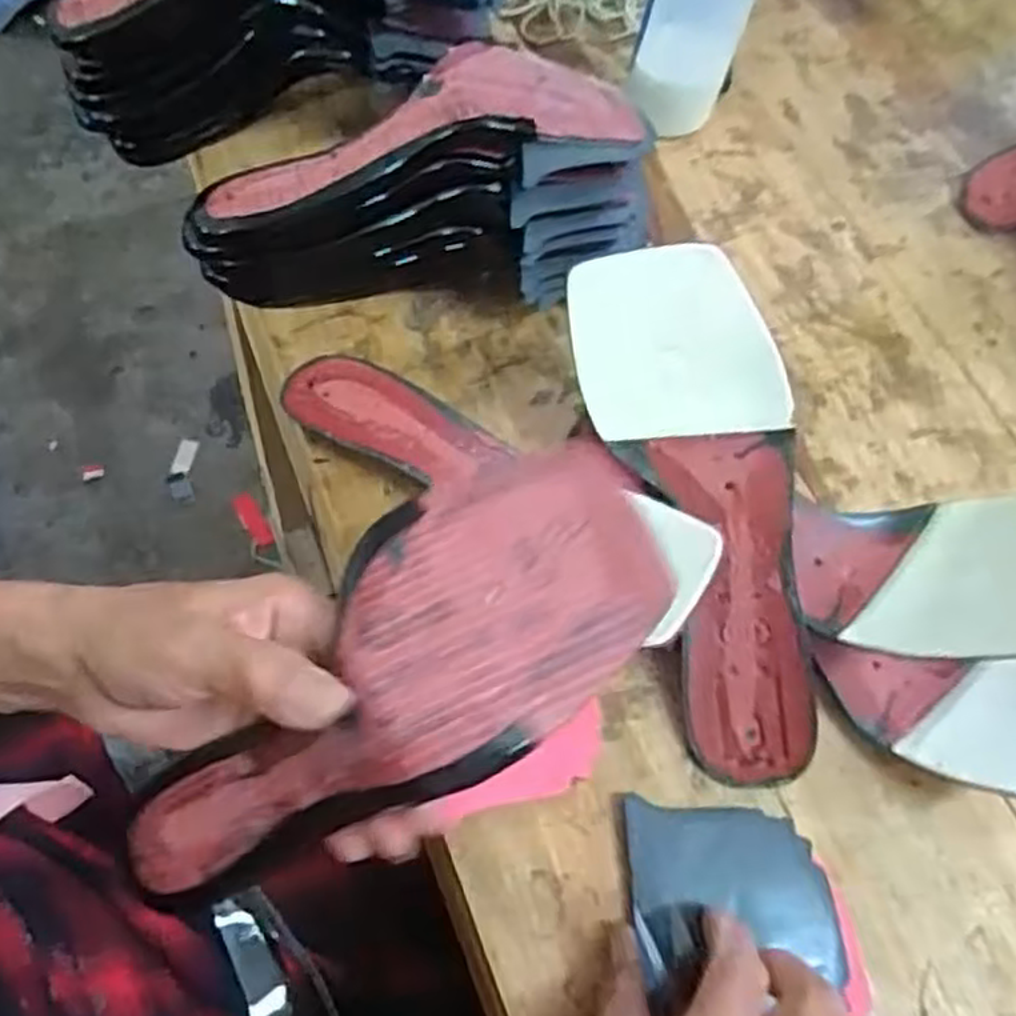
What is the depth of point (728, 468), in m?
0.364
